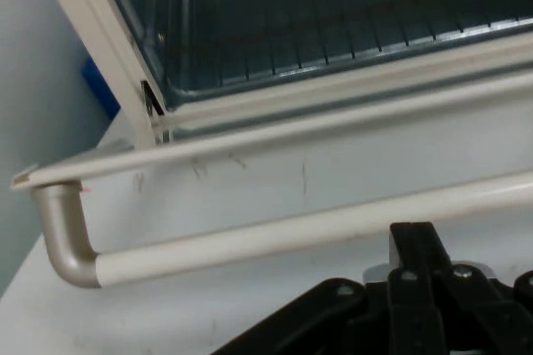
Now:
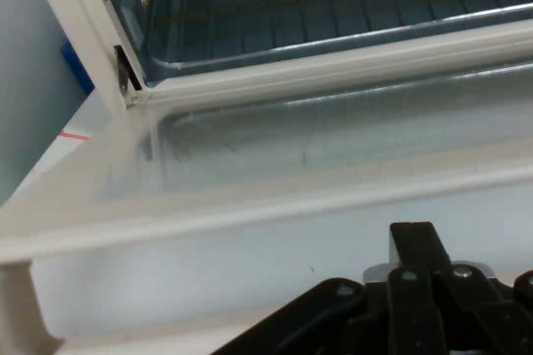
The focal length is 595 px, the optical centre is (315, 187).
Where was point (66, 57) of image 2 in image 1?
[86, 78]
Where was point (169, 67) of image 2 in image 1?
[185, 95]
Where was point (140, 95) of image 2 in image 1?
[163, 118]
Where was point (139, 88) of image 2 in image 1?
[162, 113]
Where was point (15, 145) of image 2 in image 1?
[47, 160]
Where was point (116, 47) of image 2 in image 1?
[143, 82]
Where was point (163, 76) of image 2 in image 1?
[180, 102]
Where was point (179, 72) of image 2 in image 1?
[194, 98]
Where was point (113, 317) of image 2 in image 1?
[153, 304]
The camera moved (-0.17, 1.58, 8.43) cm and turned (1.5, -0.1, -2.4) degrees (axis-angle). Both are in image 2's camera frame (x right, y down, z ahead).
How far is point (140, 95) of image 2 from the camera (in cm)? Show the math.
In image 1: (163, 118)
Lens distortion: small
Without the rotation = (163, 118) rotated by (-1.5, 0.1, 2.4) degrees = (167, 128)
Parallax in y = 128 - 95 = 33 px
Pixels from centre = 128 - 187 = -59 px
Depth = (focal length * move down - pixels from centre * move ahead) / parallax = (595 * 1.58 - (-59) * 8.43) / 33 = (940.1 - (-497.37)) / 33 = 1437.47 / 33 = 43.6 cm
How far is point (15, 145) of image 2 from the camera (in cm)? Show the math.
In image 1: (47, 160)
Lens distortion: small
Without the rotation = (47, 160) rotated by (-1.5, 0.1, 2.4) degrees = (50, 164)
Parallax in x = 50 - 15 = 35 px
Pixels from centre = 50 - 315 = -265 px
Depth = (focal length * move right - pixels from centre * move ahead) / parallax = (595 * (-0.17) - (-265) * 8.43) / 35 = (-101.15 - (-2233.95)) / 35 = 2132.8 / 35 = 60.9 cm
